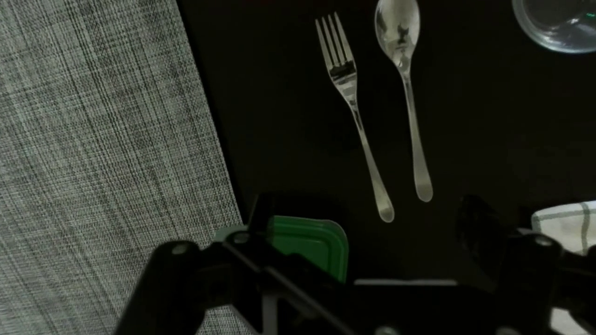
Operator: Please verify whether the lens is less than 170 millimeters from the spoon at [409, 99].
Robot: no
Operator: How far away does pixel [303, 190] sit from the point where this was shot? Answer in millimetres. A rough figure will do. Number only.
Robot: 313
Operator: Which object has the greater depth, pixel [473, 106] or pixel [400, 259]?
Robot: pixel [400, 259]
